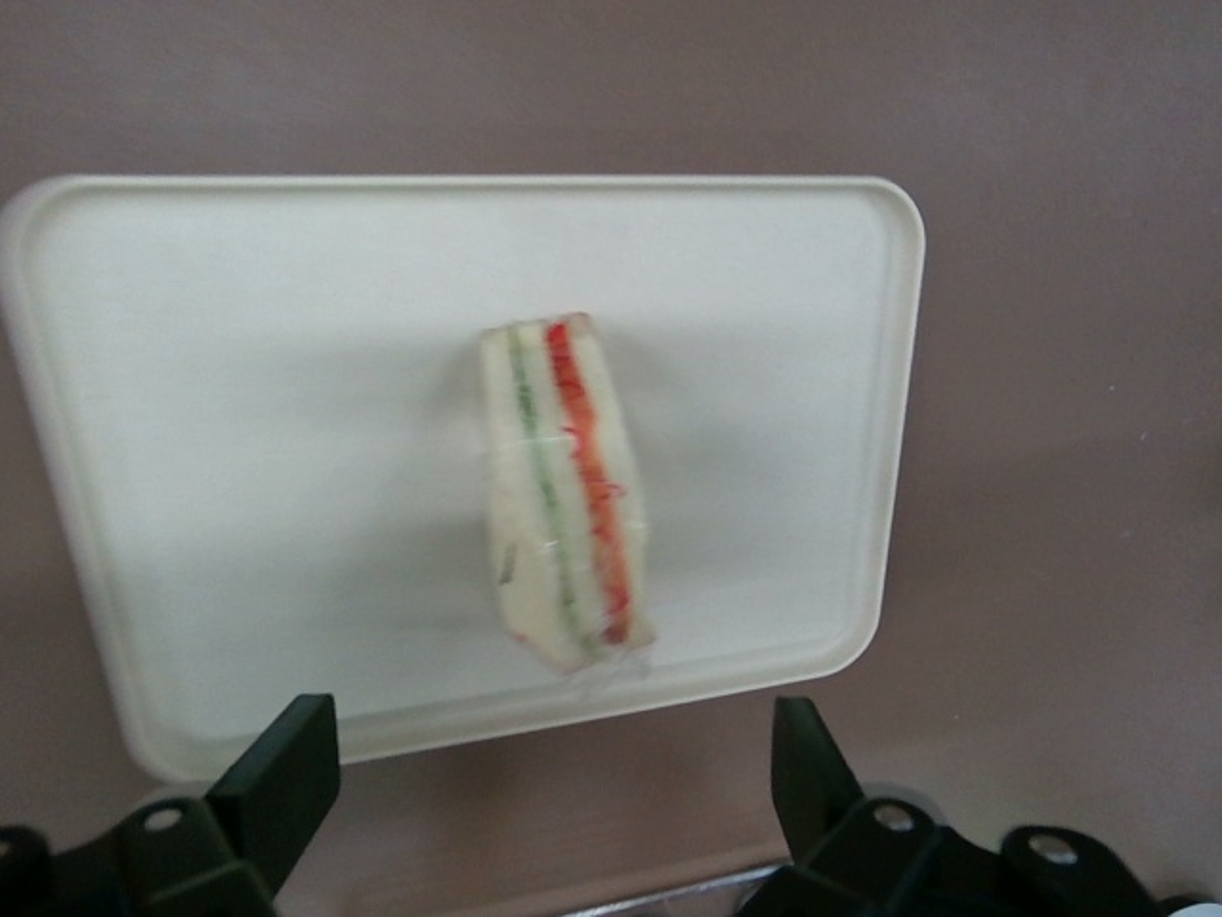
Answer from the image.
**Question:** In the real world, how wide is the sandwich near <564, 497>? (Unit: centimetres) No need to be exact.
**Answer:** 7 centimetres

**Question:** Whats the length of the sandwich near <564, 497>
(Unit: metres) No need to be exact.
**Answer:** 0.15 metres

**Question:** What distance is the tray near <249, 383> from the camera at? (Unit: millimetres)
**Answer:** 303 millimetres

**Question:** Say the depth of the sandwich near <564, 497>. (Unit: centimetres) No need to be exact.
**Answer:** 29 centimetres

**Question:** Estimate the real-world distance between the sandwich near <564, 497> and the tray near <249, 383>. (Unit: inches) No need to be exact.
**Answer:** 5 inches

